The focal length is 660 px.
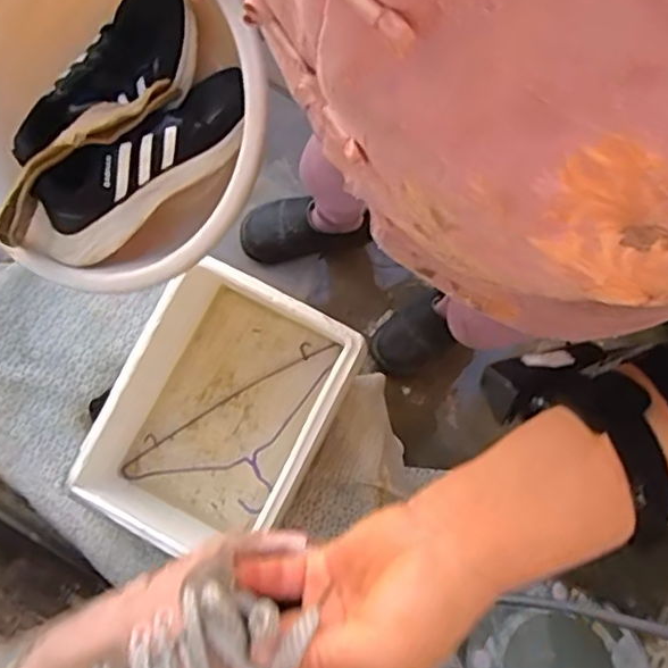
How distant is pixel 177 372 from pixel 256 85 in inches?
24.12

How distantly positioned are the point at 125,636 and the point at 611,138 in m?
0.26

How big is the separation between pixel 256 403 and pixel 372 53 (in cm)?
89.2

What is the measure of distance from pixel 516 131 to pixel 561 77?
2.3 cm

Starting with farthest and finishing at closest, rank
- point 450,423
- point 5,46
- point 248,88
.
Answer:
point 450,423
point 5,46
point 248,88

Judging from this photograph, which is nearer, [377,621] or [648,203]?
[648,203]

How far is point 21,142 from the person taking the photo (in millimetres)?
644

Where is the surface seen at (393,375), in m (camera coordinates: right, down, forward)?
(0.112, 0.078, 1.239)

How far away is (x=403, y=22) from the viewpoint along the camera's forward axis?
7.43 inches

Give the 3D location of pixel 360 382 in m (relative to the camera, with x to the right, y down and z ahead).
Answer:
(0.046, 0.082, 1.131)

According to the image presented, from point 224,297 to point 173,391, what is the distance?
173 millimetres

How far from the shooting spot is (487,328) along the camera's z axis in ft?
2.65

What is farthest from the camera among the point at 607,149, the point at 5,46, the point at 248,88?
the point at 5,46

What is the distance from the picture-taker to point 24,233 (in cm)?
63.5

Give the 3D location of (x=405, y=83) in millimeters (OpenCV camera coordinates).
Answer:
(23, -80, 210)

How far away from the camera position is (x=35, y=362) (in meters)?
1.13

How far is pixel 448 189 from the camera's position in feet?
0.77

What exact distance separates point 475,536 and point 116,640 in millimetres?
158

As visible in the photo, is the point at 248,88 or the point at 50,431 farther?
the point at 50,431

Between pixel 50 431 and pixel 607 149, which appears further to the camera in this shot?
pixel 50 431

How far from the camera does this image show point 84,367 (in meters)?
1.14

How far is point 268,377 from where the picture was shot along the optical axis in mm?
1069

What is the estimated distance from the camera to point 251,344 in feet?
3.55
